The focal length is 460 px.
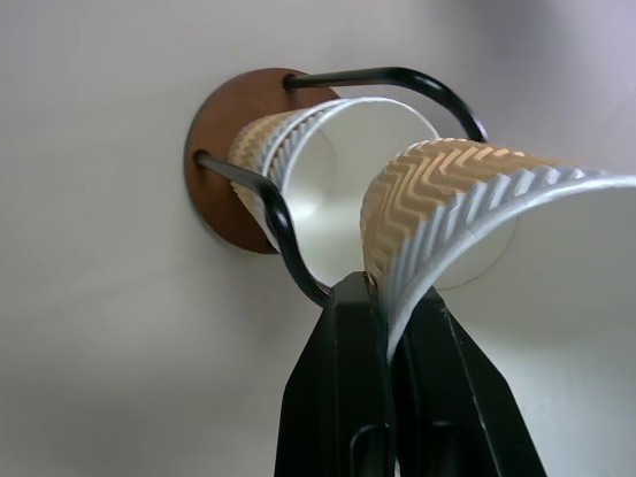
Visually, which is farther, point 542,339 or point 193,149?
point 193,149

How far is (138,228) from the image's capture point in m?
0.238

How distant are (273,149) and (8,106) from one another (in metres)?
0.119

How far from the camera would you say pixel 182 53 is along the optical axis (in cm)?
22.5

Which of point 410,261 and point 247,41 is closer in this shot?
point 410,261

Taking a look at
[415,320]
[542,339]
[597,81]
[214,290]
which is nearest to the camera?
[415,320]

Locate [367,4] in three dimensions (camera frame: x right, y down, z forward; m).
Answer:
(0.029, -0.139, 0.264)

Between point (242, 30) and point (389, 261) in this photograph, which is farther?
point (242, 30)

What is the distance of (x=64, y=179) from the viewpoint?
217mm

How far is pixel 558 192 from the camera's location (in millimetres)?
69

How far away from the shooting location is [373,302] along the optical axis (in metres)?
0.076

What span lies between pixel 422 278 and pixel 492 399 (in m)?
0.020

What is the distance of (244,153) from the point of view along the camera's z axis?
0.226 m

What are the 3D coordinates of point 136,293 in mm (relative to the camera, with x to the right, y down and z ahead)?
(-98, 30, 246)

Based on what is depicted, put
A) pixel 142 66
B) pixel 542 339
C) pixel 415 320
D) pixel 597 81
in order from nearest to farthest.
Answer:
pixel 415 320
pixel 542 339
pixel 142 66
pixel 597 81

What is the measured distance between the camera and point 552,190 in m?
0.069

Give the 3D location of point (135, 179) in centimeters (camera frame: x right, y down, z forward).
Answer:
(-9.3, -3.0, 23.1)

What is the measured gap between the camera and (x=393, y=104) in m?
0.205

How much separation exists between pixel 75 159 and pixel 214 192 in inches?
2.69

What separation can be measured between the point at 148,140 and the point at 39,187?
0.180ft

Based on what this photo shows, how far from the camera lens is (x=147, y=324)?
0.253 meters

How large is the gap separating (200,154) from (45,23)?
8.6cm

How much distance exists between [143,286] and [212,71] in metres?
0.120
